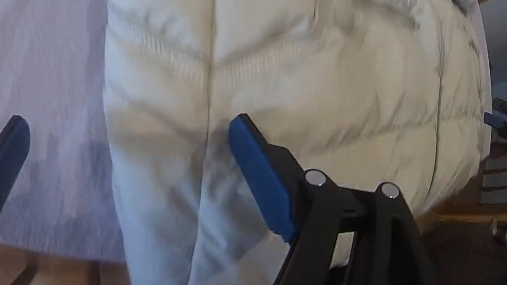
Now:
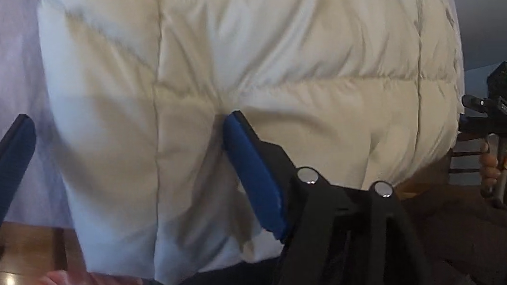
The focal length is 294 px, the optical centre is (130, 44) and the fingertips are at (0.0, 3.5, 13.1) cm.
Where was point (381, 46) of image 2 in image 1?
[396, 102]
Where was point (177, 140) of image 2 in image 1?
[215, 193]
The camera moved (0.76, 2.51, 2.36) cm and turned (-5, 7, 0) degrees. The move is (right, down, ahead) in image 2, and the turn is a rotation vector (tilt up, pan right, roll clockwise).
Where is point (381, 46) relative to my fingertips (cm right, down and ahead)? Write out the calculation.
In image 1: (396, 102)
Lens distortion: too large to triangulate
Depth ≈ 13.9 cm
Right of the camera ≈ 16.3 cm
Down from the camera ≈ 0.2 cm
Offset = (right, down, depth) − fingertips = (16.3, 0.2, 13.9) − (0.0, 3.5, 13.1) = (16.3, -3.3, 0.8) cm
Would the fingertips close on that exact spot? no
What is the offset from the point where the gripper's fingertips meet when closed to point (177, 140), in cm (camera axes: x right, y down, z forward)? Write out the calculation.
In image 1: (215, 193)
Lens distortion: too large to triangulate
Depth ≈ 9.9 cm
Right of the camera ≈ 1.6 cm
Down from the camera ≈ 3.4 cm
Offset = (right, down, depth) − fingertips = (1.6, 3.4, 9.9) − (0.0, 3.5, 13.1) = (1.6, -0.1, -3.2) cm
Would the fingertips close on that exact spot? maybe
